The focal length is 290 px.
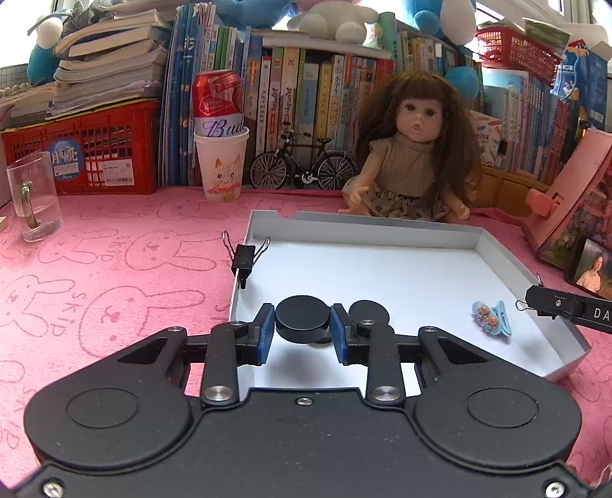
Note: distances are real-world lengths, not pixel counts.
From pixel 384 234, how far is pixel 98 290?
0.999ft

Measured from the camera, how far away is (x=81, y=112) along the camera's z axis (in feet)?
1.021

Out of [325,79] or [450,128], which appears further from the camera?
[325,79]

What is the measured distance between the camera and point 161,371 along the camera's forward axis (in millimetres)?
64

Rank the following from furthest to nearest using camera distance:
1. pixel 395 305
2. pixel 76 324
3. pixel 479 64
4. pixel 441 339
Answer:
pixel 479 64
pixel 395 305
pixel 76 324
pixel 441 339

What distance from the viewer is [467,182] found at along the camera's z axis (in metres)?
0.413

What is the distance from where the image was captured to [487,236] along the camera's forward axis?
321 mm

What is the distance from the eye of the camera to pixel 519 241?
396mm

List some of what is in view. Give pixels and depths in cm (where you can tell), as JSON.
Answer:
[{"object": "glass mug", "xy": [34, 195]}, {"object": "pink-clothed counter", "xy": [95, 268], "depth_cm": 23.0}, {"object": "doll", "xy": [409, 153], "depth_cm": 36.7}, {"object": "tray", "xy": [497, 245], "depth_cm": 30.1}, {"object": "blue hairclip", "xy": [491, 318], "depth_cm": 20.9}, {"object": "small clip", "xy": [243, 258], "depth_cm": 21.6}]

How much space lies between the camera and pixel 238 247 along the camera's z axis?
0.226m

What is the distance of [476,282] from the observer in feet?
0.913

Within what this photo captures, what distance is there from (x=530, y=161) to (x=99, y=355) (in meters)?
0.793

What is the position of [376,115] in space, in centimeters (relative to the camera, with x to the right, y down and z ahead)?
(10.1, -17.5, 36.4)

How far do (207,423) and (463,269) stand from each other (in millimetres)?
327

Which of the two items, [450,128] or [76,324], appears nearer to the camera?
[76,324]

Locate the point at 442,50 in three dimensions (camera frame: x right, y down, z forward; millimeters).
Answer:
(262, -361, 405)

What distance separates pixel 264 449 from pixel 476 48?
76.6 cm

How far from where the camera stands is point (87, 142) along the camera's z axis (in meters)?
0.348
